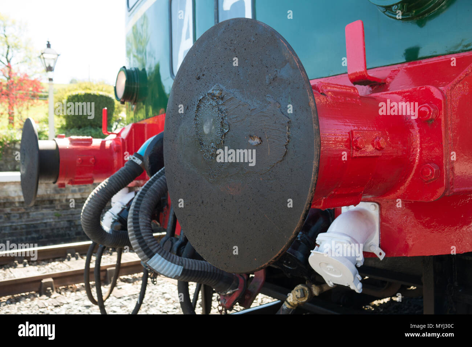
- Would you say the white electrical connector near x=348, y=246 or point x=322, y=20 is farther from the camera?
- point x=322, y=20
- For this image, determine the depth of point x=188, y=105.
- 128.0 centimeters
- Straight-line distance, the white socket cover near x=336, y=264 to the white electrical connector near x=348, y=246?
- 4.7 centimeters
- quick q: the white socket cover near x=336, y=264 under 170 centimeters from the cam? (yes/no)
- yes
